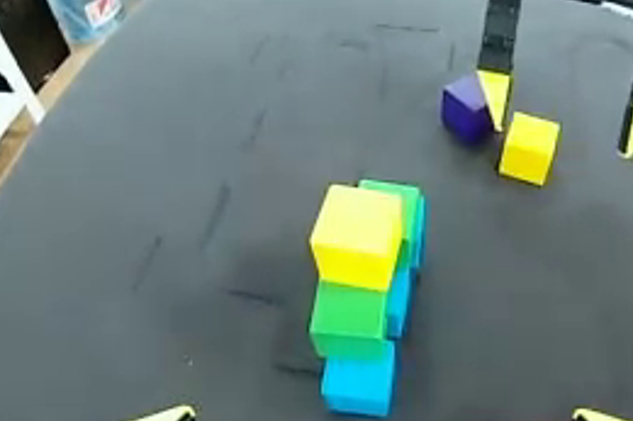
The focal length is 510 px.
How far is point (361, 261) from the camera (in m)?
0.20
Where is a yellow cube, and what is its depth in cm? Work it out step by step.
Location: (354, 242)
Edge pixels: (348, 286), (364, 190)
Size in pixels = sqrt((364 - 348)^2 + (286 - 190)^2) = 97 px
Physical size: about 4.0 cm
Distance = focal length * physical size / size in pixels = 510 * 4.0 / 97 = 21.0 cm
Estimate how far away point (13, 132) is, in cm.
148.4
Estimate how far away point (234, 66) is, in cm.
40.1
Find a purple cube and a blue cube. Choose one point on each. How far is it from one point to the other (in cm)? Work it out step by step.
Purple cube: pixel (463, 108), depth: about 32.6 cm
Blue cube: pixel (354, 388), depth: about 22.1 cm
Difference in the image plane: about 16.4 cm
Depth difference = 32.6 - 22.1 = 10.5 cm
Straight-line distance = sqrt(difference in the image plane^2 + depth difference^2) = sqrt(16.4^2 + 10.5^2) = 19.5 cm
